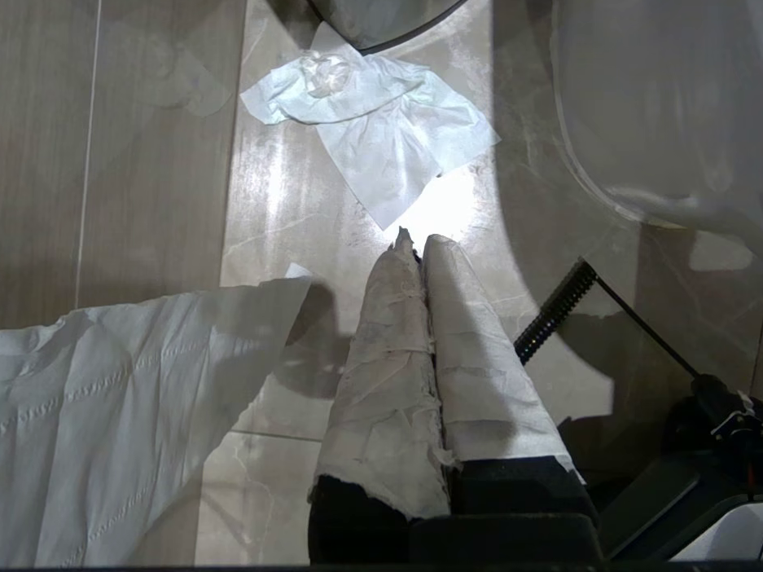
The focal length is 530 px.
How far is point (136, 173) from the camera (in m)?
0.370
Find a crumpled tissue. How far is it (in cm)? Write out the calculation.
Position in the image: (369, 123)
Opposite edges: (301, 57), (438, 176)
Apparent size = √((438 - 301)² + (176 - 57)²) = 181 px
Physical size ≈ 19.5 cm
Distance = focal length × physical size / apparent size = 530 × 19.5 / 181 = 57.1 cm
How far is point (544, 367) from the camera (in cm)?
60.0
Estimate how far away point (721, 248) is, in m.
0.594
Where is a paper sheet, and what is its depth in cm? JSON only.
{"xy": [50, 410], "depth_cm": 13.1}
